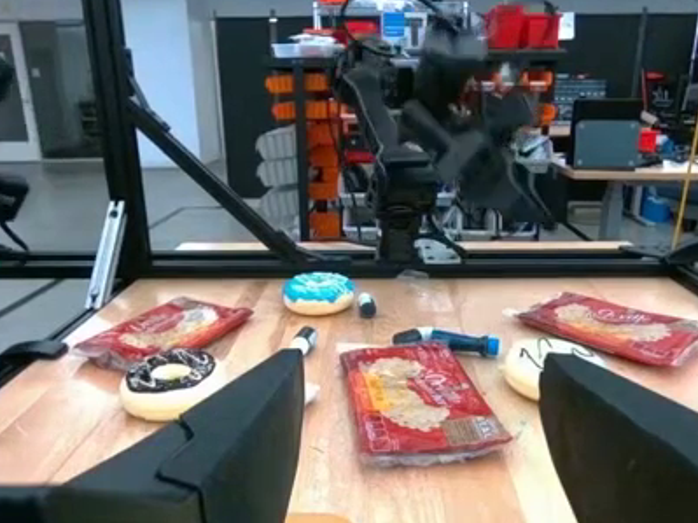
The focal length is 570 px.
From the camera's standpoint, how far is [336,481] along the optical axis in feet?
1.20

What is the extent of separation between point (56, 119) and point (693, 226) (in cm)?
508.5

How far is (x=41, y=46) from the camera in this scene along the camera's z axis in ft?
15.93

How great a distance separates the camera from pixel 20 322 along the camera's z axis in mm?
2804

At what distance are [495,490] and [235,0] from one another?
17.110ft

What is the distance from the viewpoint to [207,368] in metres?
0.47

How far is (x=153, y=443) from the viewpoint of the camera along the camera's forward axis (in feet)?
0.22

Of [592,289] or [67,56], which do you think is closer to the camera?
[592,289]

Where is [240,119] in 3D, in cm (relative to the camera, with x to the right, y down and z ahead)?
(-73.9, -96.7, 390.7)

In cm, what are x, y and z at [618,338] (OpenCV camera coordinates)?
(26.1, 7.5, 53.7)

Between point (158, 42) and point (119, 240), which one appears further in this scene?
point (158, 42)

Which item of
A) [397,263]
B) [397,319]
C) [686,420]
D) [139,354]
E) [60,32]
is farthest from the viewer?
[60,32]

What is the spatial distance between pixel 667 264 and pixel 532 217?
0.30 meters

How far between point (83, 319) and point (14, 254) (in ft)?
0.85

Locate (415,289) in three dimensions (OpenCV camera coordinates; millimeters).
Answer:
(85, 36, 716)

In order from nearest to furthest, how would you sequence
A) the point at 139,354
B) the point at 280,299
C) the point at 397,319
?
the point at 139,354
the point at 397,319
the point at 280,299

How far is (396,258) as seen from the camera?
754 millimetres

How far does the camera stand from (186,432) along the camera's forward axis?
0.07 meters

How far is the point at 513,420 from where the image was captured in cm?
42.6

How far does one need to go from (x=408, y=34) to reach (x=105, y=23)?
1735mm

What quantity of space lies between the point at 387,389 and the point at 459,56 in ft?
1.11

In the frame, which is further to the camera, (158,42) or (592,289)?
(158,42)

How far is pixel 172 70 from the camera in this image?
5034mm
